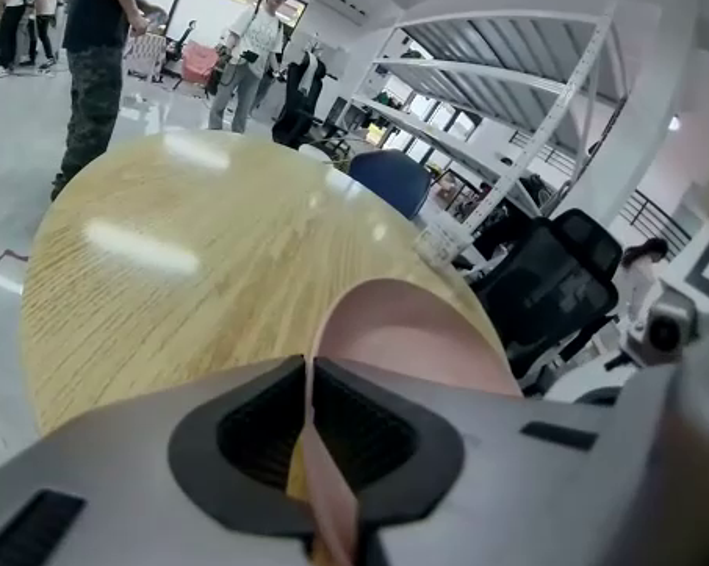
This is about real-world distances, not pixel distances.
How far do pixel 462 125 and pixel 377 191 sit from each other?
6611mm

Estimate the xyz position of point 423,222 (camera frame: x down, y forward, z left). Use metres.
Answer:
(-0.286, 1.141, -0.343)

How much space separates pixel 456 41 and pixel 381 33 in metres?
3.59

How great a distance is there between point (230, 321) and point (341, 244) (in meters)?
0.17

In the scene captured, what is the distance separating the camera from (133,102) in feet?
4.76

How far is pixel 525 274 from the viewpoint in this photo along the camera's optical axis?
102.2 cm

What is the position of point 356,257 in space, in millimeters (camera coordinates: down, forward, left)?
(-30, 277, -2)

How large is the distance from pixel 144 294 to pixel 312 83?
86.58 inches

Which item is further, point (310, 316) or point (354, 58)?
point (354, 58)

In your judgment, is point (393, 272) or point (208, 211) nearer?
point (208, 211)

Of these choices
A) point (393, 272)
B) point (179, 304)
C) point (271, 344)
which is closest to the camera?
point (179, 304)

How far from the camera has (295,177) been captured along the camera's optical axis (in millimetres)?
327

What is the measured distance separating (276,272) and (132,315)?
109 mm

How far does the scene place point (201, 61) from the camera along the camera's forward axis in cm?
234.7

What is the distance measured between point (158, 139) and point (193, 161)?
0.06 metres

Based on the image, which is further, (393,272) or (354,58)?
(354,58)

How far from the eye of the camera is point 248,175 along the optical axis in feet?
0.83

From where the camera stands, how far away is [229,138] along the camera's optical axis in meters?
0.29

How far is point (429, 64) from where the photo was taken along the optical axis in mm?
1184

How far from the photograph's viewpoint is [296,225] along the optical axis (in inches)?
9.64

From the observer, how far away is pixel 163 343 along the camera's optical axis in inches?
3.95

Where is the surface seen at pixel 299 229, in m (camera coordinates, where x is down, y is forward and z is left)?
(-0.058, 0.245, 0.058)

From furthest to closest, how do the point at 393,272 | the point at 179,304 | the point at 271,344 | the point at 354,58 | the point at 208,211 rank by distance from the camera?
the point at 354,58, the point at 393,272, the point at 208,211, the point at 271,344, the point at 179,304
